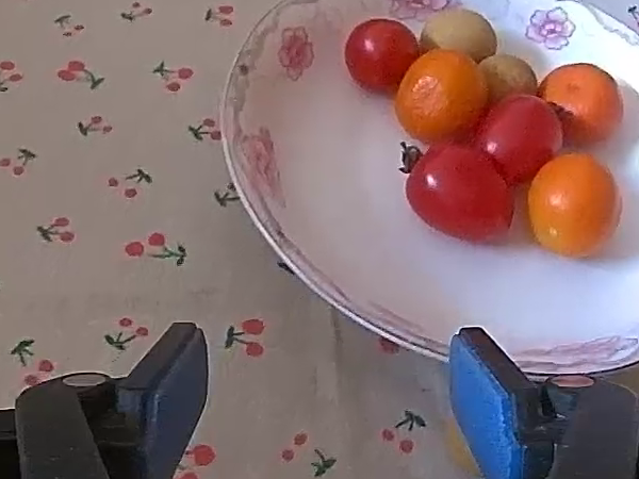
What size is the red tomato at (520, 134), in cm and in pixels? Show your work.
Real size ~ 2.7 cm
Endpoints: (493, 106), (547, 162)
Size in the image = sqrt((547 - 493)**2 + (162 - 106)**2) = 78 px
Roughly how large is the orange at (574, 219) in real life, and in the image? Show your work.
Real size ~ 3.4 cm
Endpoints: (574, 152), (574, 257)
Size in the image = 257 - 152 = 105 px
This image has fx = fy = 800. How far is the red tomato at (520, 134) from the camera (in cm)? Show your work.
Depth = focal length * real size / size in the image = 800 * 2.7 / 78 = 27.7 cm
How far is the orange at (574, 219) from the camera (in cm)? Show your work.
Depth = focal length * real size / size in the image = 800 * 3.4 / 105 = 25.9 cm
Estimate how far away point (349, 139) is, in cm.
28.7
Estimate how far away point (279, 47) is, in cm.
28.5
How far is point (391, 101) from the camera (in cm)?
30.1
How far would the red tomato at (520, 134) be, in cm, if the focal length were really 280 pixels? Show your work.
Depth = focal length * real size / size in the image = 280 * 2.7 / 78 = 9.7 cm
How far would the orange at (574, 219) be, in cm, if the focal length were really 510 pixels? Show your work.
Depth = focal length * real size / size in the image = 510 * 3.4 / 105 = 16.5 cm
